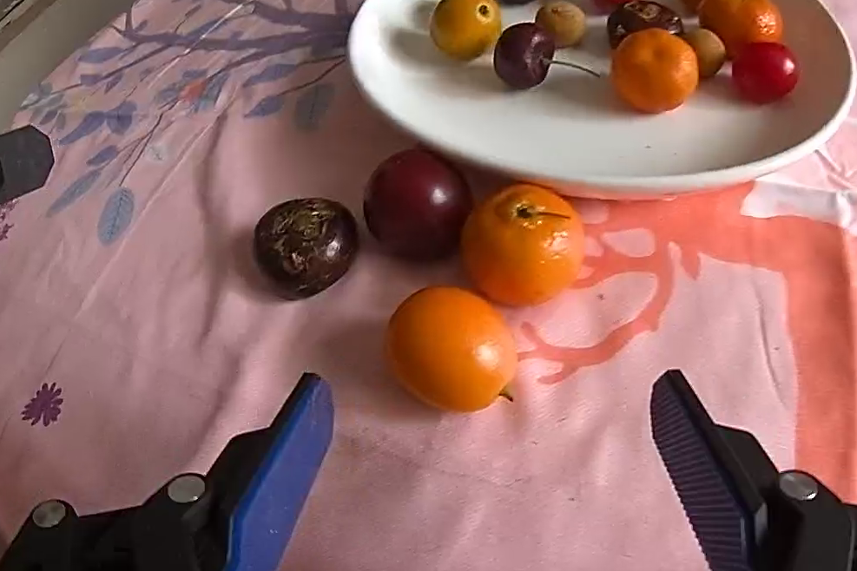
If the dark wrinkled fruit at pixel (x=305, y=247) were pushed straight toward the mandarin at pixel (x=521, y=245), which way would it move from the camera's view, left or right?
right
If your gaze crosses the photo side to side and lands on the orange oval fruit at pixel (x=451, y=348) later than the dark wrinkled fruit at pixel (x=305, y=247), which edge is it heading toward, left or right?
right
